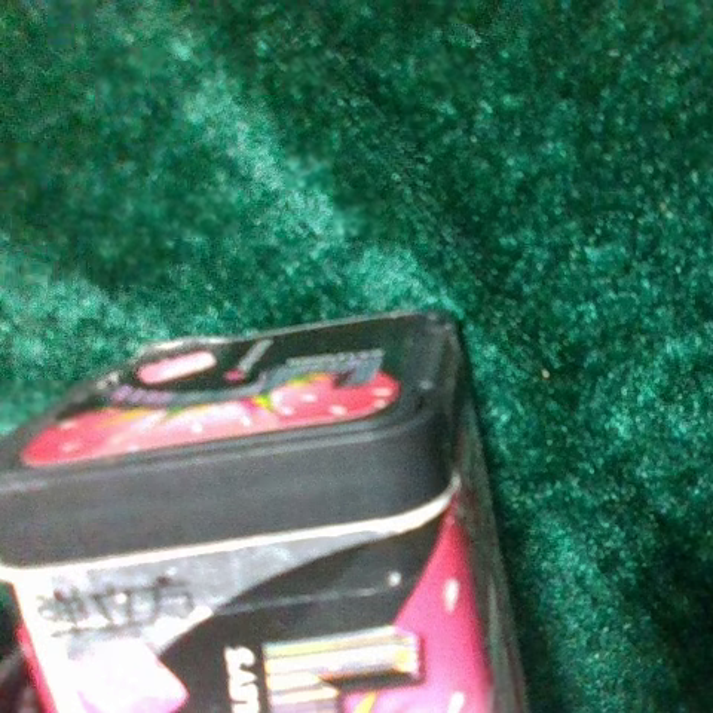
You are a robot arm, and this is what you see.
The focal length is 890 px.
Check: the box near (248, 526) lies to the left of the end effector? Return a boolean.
True
